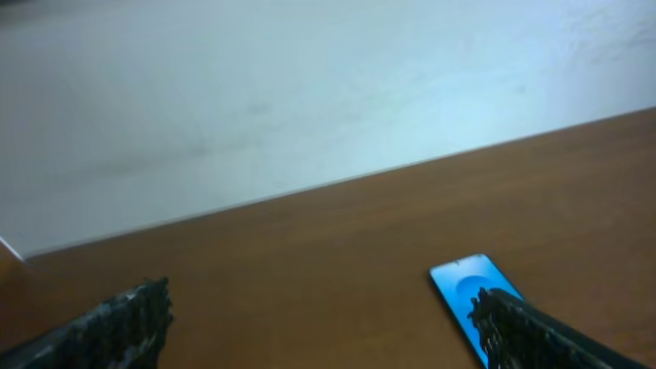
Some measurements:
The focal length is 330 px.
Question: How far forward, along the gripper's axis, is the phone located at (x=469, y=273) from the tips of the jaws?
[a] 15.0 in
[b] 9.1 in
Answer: b

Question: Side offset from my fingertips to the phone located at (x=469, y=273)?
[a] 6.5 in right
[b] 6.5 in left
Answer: a

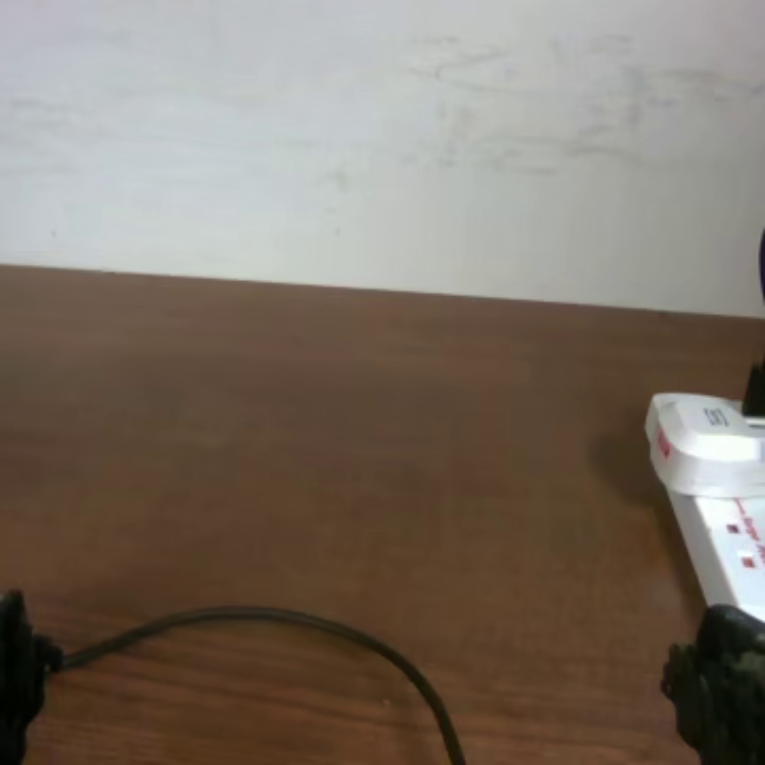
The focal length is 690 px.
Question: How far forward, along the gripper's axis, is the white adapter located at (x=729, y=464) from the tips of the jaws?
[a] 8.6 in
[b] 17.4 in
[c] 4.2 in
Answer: a

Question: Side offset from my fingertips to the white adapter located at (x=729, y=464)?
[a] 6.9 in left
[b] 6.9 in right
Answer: b

